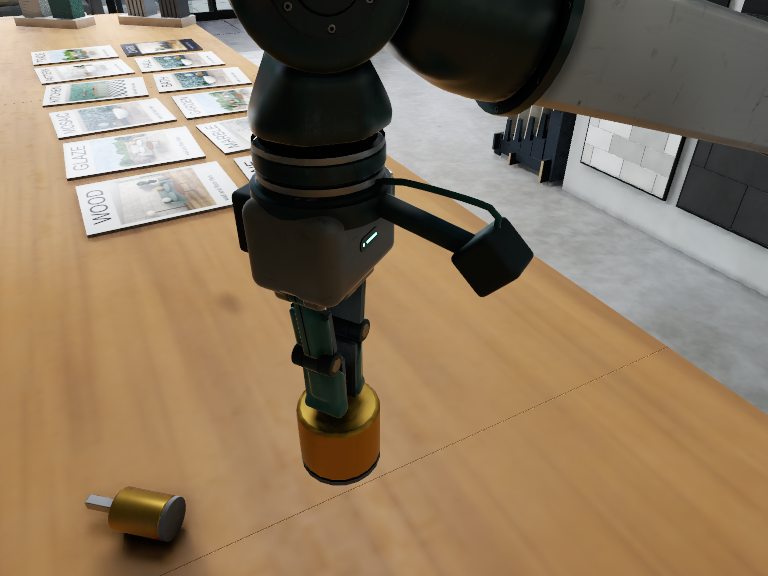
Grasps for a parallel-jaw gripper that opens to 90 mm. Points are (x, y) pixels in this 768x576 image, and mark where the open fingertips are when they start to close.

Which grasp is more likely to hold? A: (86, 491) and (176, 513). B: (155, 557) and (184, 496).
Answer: B

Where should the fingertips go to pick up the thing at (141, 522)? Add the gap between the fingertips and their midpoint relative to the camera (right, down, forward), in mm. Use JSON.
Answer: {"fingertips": [[135, 574], [164, 480]], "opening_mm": 85, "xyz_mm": [-193, 195, 457]}

